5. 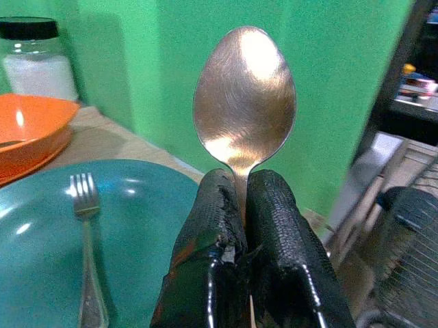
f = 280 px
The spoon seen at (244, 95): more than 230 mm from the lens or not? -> No
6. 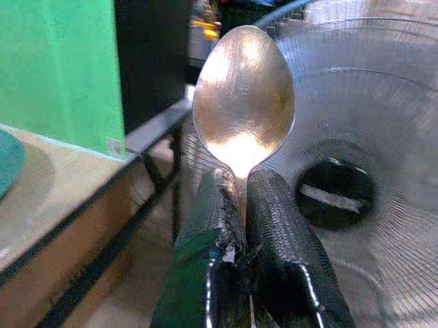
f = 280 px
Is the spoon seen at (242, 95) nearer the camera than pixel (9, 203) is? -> Yes
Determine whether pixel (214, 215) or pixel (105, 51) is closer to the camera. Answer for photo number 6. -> Pixel (214, 215)
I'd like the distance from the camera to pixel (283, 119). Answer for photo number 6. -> 111 mm
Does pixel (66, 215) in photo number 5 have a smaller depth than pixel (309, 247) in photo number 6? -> No
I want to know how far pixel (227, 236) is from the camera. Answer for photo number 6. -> 61 mm
